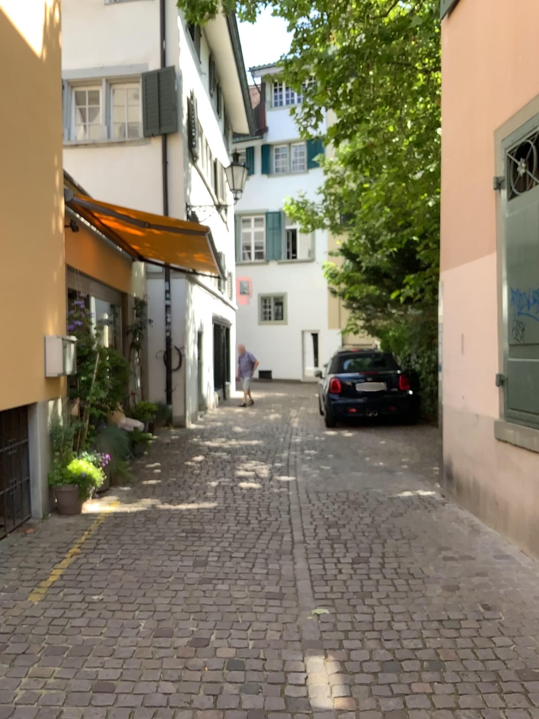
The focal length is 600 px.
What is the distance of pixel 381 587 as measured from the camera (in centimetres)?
365

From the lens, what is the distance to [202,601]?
3473 millimetres

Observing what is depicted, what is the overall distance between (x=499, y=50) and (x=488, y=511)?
350 centimetres

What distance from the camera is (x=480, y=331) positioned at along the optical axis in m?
4.86

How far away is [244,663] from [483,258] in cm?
351

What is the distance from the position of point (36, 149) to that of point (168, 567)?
350 centimetres

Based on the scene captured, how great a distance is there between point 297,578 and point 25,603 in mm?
1606

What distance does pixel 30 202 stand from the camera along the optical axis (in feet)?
16.1

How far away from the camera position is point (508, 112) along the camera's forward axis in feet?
14.0

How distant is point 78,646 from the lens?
293cm

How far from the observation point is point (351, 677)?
2672 millimetres

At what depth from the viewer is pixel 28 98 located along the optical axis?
483cm

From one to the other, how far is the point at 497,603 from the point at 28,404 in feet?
12.1

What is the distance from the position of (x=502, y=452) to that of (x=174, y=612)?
8.97ft

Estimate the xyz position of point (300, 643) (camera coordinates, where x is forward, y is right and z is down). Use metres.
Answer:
(2.97, 0.15, 1.41)

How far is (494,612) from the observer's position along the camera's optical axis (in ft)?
10.7

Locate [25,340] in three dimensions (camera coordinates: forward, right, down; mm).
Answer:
(4766, -1936, -138)

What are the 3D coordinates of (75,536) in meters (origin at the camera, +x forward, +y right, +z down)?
(4.63, -1.49, 1.37)
